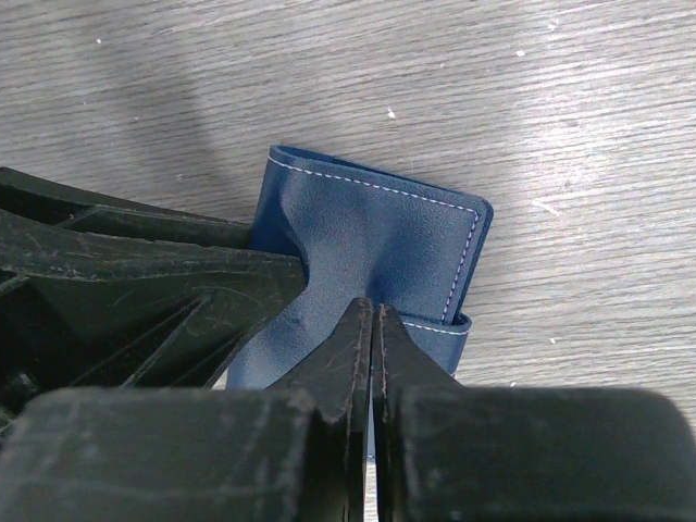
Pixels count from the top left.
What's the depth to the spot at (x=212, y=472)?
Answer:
1.3 inches.
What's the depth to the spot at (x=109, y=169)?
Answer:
6.8 inches.
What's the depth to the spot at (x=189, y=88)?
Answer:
6.3 inches.
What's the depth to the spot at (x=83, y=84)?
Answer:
6.5 inches.
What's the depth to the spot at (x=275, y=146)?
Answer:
6.2 inches.
